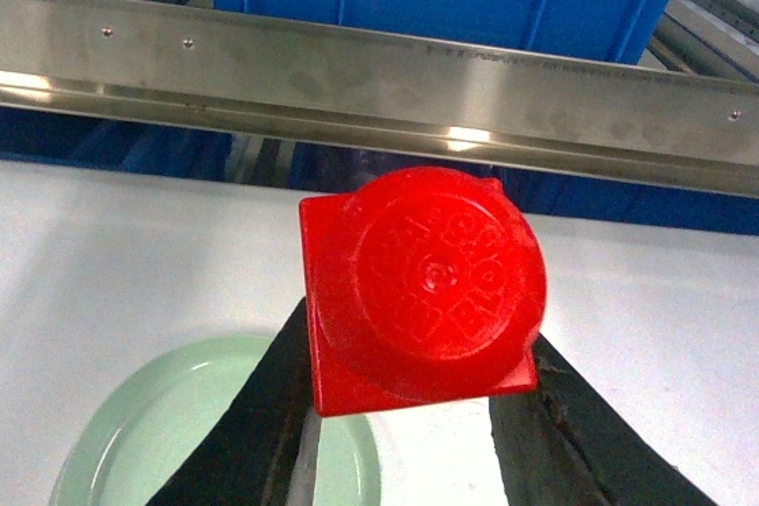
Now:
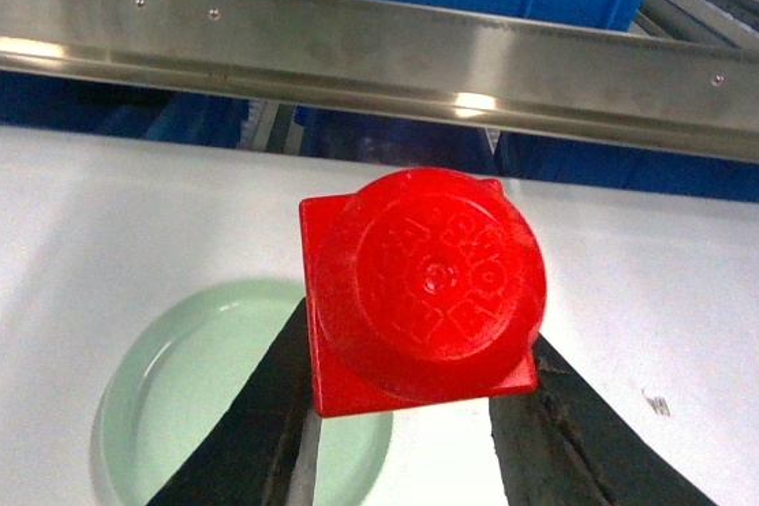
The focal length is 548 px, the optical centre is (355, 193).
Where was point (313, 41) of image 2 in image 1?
[297, 73]
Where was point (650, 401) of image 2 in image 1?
hidden
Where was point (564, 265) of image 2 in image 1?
[566, 309]
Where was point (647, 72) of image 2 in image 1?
[659, 107]
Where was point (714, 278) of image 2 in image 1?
[726, 323]
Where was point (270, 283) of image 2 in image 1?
[249, 336]
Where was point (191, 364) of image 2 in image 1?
[161, 431]
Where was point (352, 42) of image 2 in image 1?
[340, 75]
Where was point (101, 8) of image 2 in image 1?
[66, 37]
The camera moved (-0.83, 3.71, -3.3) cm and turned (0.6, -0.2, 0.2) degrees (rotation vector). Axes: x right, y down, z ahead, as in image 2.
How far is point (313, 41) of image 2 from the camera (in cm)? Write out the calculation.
Match in image 1: (297, 73)
Lens distortion: small
With the camera's turn undone = (297, 73) rotated by (-0.6, 0.2, -0.2) degrees = (299, 79)
Parallax in y = 79 - 41 = 38 px
Pixels from centre = 79 - 193 = -114 px
Depth = (focal length * move down - pixels from centre * move ahead) / parallax = (548 * 3.71 - (-114) * (-3.3)) / 38 = (2033.08 - 376.2) / 38 = 1656.88 / 38 = 43.6 cm
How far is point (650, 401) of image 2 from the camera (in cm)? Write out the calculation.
Match in image 1: hidden, so can't triangulate
Estimated depth: about 40.7 cm
